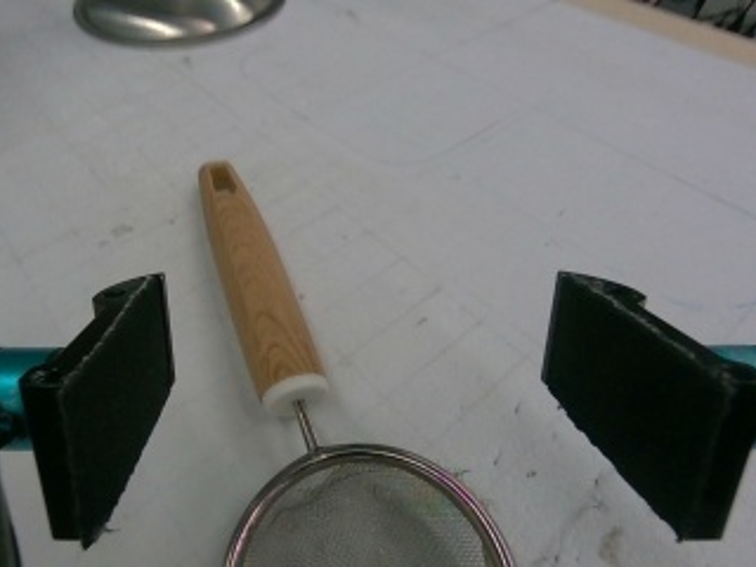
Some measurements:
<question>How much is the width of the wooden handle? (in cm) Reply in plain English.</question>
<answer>The real width of the wooden handle is roughly 2.1 centimetres.</answer>
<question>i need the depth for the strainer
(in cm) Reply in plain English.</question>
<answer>From where the picture was taken, the strainer is about 14.1 centimetres away.</answer>
